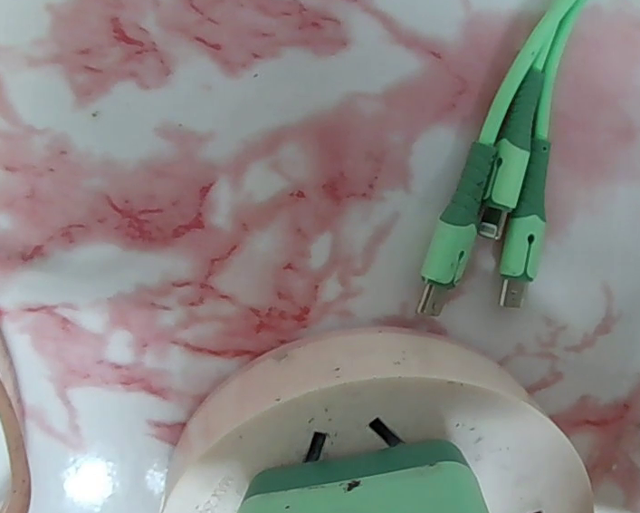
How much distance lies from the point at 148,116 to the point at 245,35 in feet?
0.088

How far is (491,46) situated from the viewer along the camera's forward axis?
127 mm

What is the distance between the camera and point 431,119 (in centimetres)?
13.0

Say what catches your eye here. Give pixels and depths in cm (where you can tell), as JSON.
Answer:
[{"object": "round white socket", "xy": [476, 411], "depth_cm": 10.9}, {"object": "pink cable", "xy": [16, 471]}]

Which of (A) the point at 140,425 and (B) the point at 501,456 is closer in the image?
(B) the point at 501,456

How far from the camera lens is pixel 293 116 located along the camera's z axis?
0.128 m

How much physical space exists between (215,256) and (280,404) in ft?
0.129

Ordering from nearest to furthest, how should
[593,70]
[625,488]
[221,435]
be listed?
[221,435] < [593,70] < [625,488]

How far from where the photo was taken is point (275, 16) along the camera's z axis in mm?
123

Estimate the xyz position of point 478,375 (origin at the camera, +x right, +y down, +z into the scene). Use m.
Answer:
(0.030, 0.023, 0.113)

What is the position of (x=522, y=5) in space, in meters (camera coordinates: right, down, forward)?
(0.046, -0.058, 0.126)

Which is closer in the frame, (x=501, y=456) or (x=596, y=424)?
(x=501, y=456)

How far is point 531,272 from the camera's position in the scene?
0.431 feet

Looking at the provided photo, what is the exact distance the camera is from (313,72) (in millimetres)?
126

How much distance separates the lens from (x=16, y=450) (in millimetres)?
137

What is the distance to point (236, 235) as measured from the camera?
0.431 ft

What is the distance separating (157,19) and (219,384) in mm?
82
